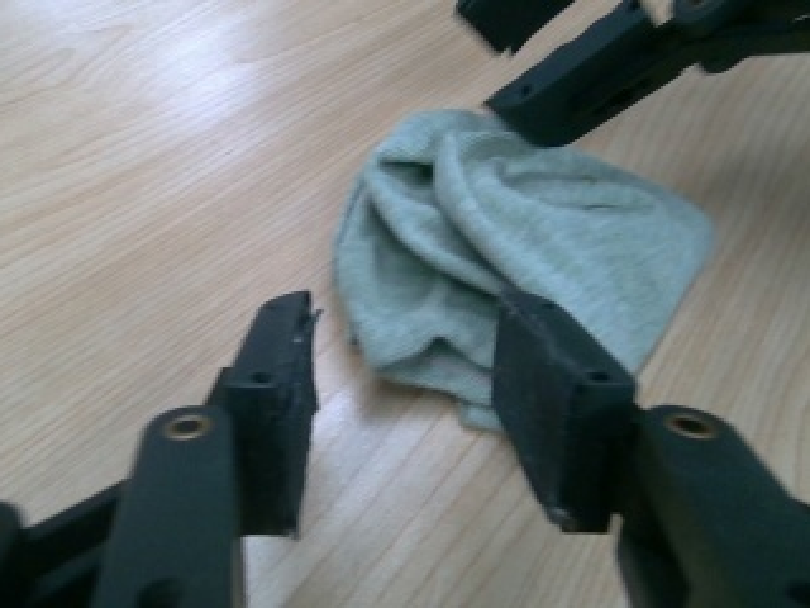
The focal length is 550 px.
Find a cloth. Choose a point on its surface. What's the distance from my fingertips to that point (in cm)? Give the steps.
Where the fingertips would meet: pixel (396, 340), depth ~ 11.4 cm
Cloth: pixel (484, 214), depth ~ 13.2 cm
Ahead = object depth - fingertip depth = 13.2 - 11.4 = 1.8 cm
Right of the fingertips ~ 2.3 cm
Down from the fingertips ~ -2.9 cm
Straight-line distance = sqrt(ahead**2 + right**2 + down**2) = sqrt(1.8**2 + 2.3**2 + (-2.9)**2) = 4.1 cm
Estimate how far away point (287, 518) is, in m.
0.08
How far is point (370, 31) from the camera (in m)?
0.23
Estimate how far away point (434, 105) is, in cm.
20.5
